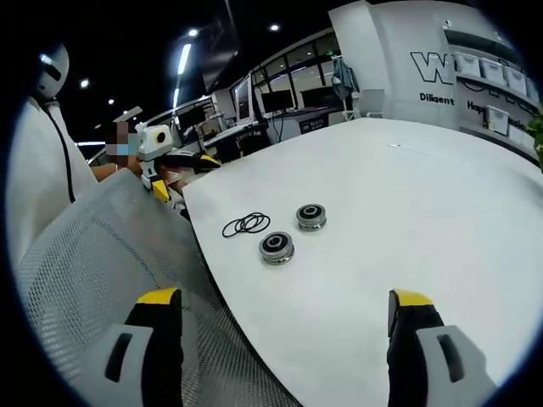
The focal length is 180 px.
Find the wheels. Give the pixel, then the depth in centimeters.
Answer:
(277,247), 20.3 centimeters

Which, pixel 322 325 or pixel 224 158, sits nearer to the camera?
pixel 322 325

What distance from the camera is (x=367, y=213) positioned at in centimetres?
23.9

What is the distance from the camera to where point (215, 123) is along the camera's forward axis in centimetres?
416.3

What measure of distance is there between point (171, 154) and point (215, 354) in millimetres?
370

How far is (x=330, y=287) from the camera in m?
0.162

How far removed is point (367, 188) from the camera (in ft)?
0.959

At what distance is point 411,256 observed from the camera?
0.511ft

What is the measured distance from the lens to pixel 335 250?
20.1cm

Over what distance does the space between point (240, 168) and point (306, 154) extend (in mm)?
217

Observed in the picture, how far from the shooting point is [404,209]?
223 mm

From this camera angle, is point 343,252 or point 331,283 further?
point 343,252

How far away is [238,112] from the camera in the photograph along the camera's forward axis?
35.58 inches

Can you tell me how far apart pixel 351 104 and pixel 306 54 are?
2033 millimetres

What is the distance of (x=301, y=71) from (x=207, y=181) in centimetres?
410.8

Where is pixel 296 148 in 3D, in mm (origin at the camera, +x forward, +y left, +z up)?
(607, -60, 208)

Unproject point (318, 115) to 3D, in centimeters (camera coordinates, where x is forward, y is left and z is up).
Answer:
(211.7, -51.9, 122.2)

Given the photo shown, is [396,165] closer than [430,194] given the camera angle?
No
